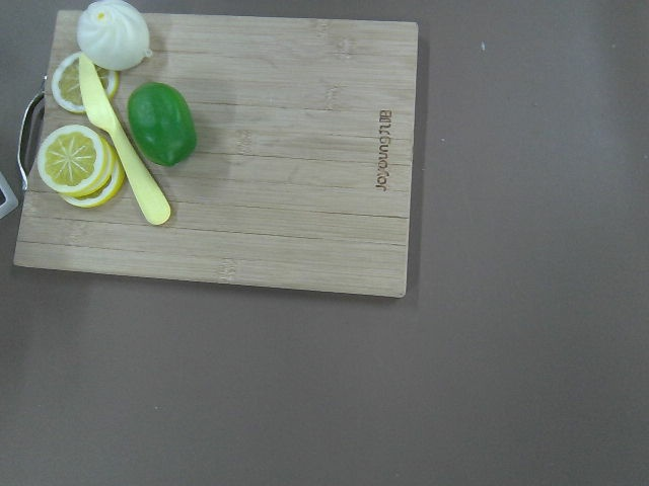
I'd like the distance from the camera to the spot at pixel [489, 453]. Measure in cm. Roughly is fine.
roughly 37cm

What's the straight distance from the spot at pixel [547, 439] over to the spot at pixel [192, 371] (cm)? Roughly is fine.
roughly 29cm

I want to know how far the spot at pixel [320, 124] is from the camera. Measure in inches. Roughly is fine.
roughly 16in

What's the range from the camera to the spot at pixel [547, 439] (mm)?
roughly 366mm

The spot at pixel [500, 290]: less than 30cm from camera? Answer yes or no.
no

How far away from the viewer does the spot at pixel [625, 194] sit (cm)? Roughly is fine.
roughly 39cm

